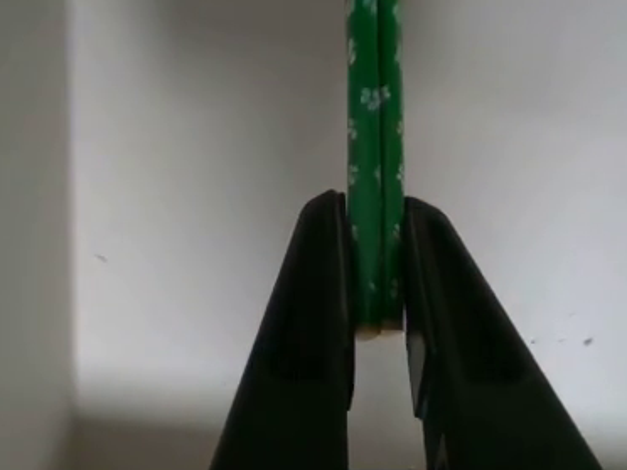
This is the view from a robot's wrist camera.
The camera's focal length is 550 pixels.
<question>Report the depth value at the surface at (445,5).
a. 19 centimetres
b. 31 centimetres</question>
<answer>a</answer>
<question>Please determine how far apart the surface at (563,138) and the surface at (201,408) are.
a. 30 centimetres
b. 47 centimetres
c. 12 centimetres
d. 19 centimetres</question>
<answer>d</answer>
<question>Guess how far the surface at (201,408) is from the lens.
a. 85 centimetres
b. 47 centimetres
c. 25 centimetres</question>
<answer>c</answer>
